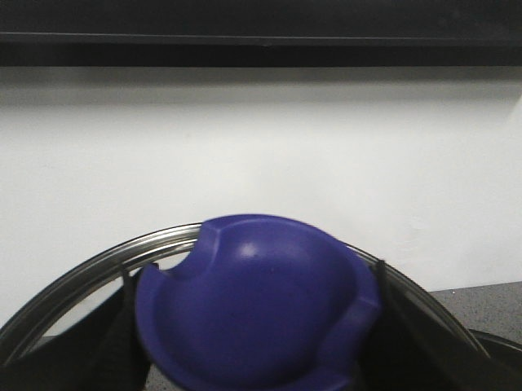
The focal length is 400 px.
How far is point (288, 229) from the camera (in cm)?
12.7
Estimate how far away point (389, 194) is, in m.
0.454
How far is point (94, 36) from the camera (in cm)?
27.0
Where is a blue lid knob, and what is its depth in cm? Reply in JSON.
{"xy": [269, 307], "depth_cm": 11.0}
